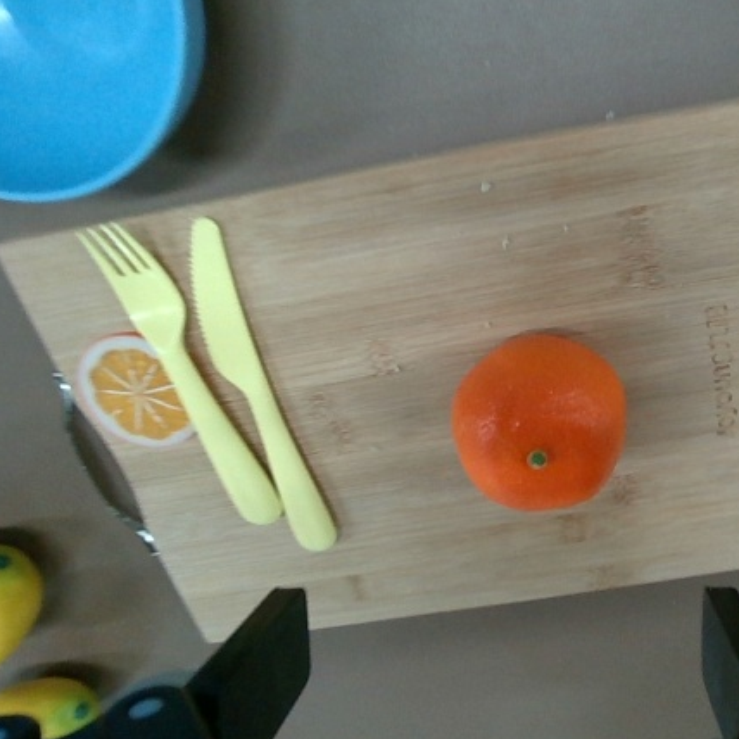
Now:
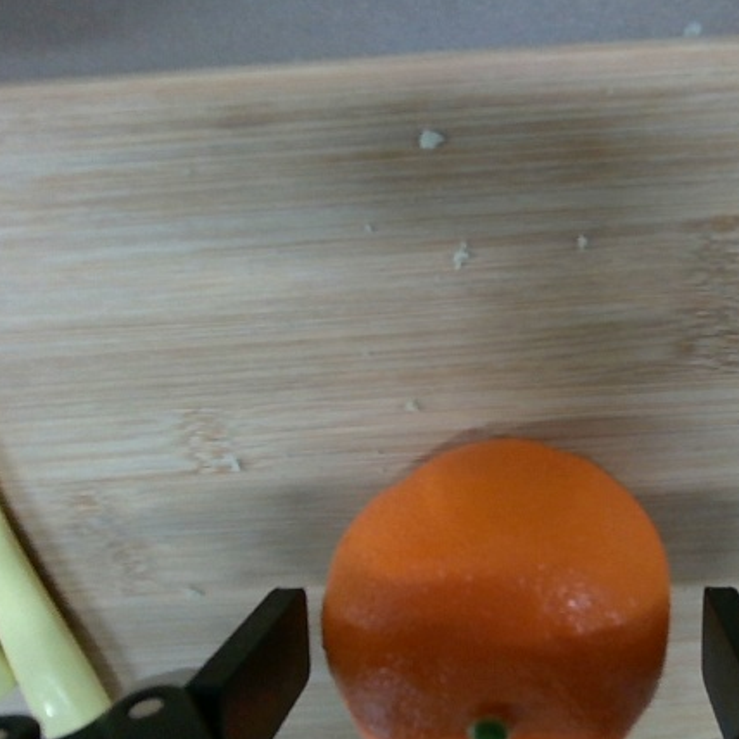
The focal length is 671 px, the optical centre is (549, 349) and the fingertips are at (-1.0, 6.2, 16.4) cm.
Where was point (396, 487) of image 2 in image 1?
[484, 362]
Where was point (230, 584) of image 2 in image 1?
[395, 442]
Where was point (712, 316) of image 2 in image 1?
[638, 259]
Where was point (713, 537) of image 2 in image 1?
[662, 387]
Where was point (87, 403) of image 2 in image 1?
[320, 341]
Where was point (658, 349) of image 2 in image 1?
[613, 280]
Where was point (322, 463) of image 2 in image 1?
[442, 363]
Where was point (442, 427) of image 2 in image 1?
[504, 335]
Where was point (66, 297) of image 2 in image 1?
[311, 285]
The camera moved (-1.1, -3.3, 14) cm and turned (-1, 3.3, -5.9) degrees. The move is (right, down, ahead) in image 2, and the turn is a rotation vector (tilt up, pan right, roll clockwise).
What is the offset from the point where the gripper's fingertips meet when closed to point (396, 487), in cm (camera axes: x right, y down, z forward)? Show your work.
Match in image 1: (484, 362)
Lens distortion: small
Without the rotation = (484, 362) rotated by (1, -3.3, 5.9) degrees = (444, 342)
Disparity in y = 342 - 487 = -145 px
Pixels from centre = 342 - 349 = -7 px
Depth = (focal length * move down - pixels from centre * move ahead) / disparity = (671 * (-3.3) - (-7) * 14) / (-145) = (-2214.3 - (-98)) / (-145) = -2116.3 / (-145) = 14.6 cm
Right of the camera = (x - centre x) * depth / focal length = (396 - 549) * 14.6 / 671 = -3.3 cm
Down from the camera = (y - centre y) * depth / focal length = (487 - 349) * 14.6 / 671 = 3.0 cm
Offset = (right, down, depth) - fingertips = (-3.3, 3.0, 14.6) - (-1.0, 6.2, 16.4) = (-2.3, -3.2, -1.8) cm
Between the fingers? no
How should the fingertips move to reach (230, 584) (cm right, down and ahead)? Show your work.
Match in image 1: (395, 442)
Lens distortion: small
Without the rotation = (395, 442) rotated by (1, -3.3, 5.9) degrees = (346, 413)
Disparity in y = 413 - 584 = -171 px
Pixels from centre = 413 - 349 = 64 px
Depth = (focal length * move down - pixels from centre * move ahead) / disparity = (671 * (-3.3) - 64 * 14) / (-171) = (-2214.3 - 896) / (-171) = -3110.3 / (-171) = 18.2 cm
Right of the camera = (x - centre x) * depth / focal length = (230 - 549) * 18.2 / 671 = -8.7 cm
Down from the camera = (y - centre y) * depth / focal length = (584 - 349) * 18.2 / 671 = 6.4 cm
Offset = (right, down, depth) - fingertips = (-8.7, 6.4, 18.2) - (-1.0, 6.2, 16.4) = (-7.7, 0.2, 1.8) cm
Between the fingers? no
